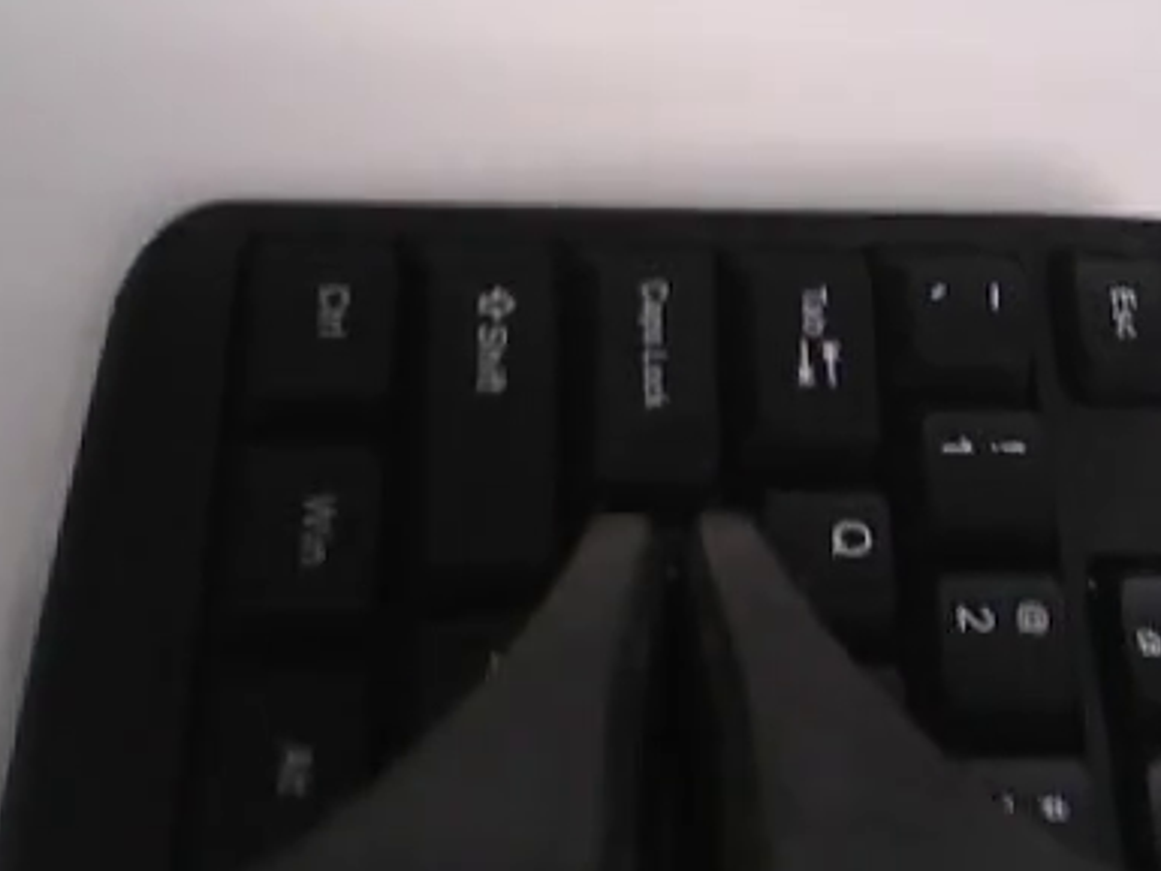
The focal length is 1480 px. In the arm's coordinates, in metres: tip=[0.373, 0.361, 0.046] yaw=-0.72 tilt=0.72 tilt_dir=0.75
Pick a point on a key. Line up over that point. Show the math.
Key: at (658, 402)
Spot straight below the gripper: (609, 741)
Error right in the picture: about 0.004 m
Error up in the picture: about 0.035 m
Picture right, in the arm's axes = (cos(yaw), sin(yaw)) = (cos(-0.72), sin(-0.72)) = (0.752, -0.659)
Picture up, in the arm's axes = (-sin(yaw), cos(yaw)) = (0.659, 0.752)
Move = error right * picture right + error up * picture up = 0.004 * (0.752, -0.659) + 0.035 * (0.659, 0.752) = (0.026, 0.024) m
Target = tip + move = (0.373, 0.361) + (0.026, 0.024) = (0.399, 0.385) m
Length of the move = sqrt(0.026^2 + 0.024^2) = 0.035 m
Lined up already (within 0.02 m)? 0.035 >= 0.02, so no
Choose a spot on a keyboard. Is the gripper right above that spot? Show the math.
Keyboard: at (999, 435)
Spot straight below the gripper: (609, 741)
Error right in the picture: about 0.043 m
Error up in the picture: about 0.033 m
Picture right, in the arm's axes = (cos(yaw), sin(yaw)) = (cos(-0.72), sin(-0.72)) = (0.752, -0.659)
Picture up, in the arm's axes = (-sin(yaw), cos(yaw)) = (0.659, 0.752)
Move = error right * picture right + error up * picture up = 0.043 * (0.752, -0.659) + 0.033 * (0.659, 0.752) = (0.054, -0.004) m
Target = tip + move = (0.373, 0.361) + (0.054, -0.004) = (0.427, 0.357) m
Length of the move = sqrt(0.054^2 + (-0.004)^2) = 0.054 m
Lined up (within 0.02 m)? 0.054 >= 0.02, so no
